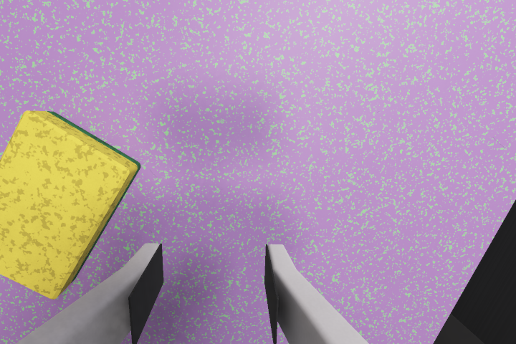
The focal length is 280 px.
Pointing the fingers straight at the sponge @ (46, 203) calls for a shift of 0.108 metres left and 0.009 metres up.
To grasp the point at (98, 64), the jaws have to slide left.
According to the wrist camera, the point at (98, 64) sits relative to the claw's center line at 0.094 metres up.
The gripper, to aim squarely at the point at (79, 183), must move in the image up.
The separation between the fingertips and the point at (232, 198) measures 0.084 metres.
